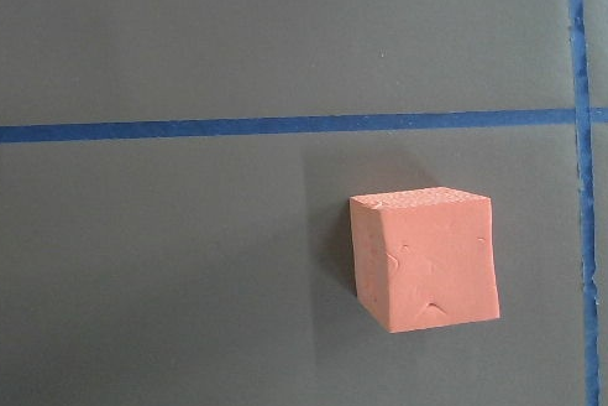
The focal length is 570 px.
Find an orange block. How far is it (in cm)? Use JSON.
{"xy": [424, 259], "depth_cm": 29.5}
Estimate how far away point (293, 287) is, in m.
0.345
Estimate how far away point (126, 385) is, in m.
0.332
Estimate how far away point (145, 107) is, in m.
0.339
